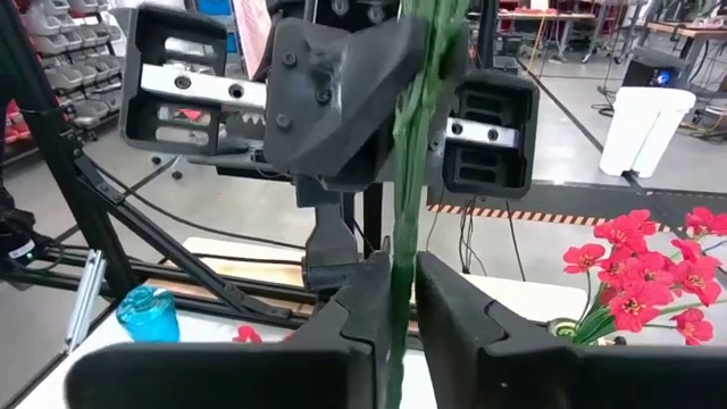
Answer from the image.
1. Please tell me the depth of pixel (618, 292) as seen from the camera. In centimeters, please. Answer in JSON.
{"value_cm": 25}
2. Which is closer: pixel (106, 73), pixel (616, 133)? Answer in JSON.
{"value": "pixel (616, 133)"}
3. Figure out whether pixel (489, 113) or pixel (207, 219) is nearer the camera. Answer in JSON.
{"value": "pixel (489, 113)"}
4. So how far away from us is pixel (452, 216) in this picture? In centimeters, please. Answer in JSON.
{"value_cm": 231}
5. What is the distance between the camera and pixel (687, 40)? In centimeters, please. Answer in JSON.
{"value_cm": 399}
